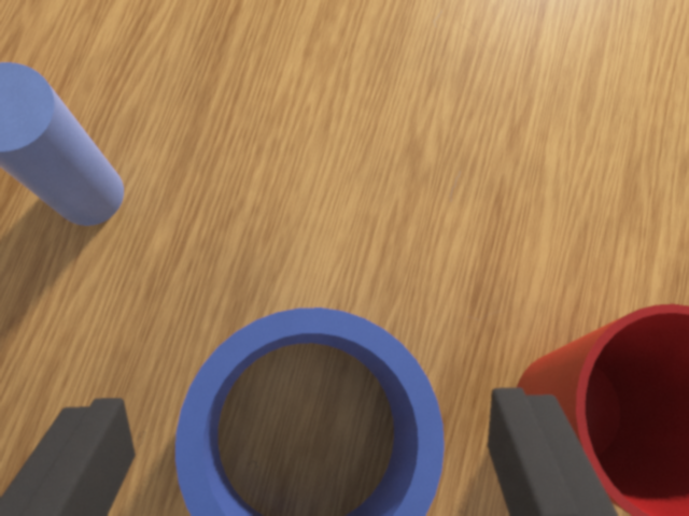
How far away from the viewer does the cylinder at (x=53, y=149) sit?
19.8 cm
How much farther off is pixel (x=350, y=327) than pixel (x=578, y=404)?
3.1 cm
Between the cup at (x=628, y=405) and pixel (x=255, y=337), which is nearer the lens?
Pixel (x=255, y=337)
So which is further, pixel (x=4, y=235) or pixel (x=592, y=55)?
Pixel (x=592, y=55)
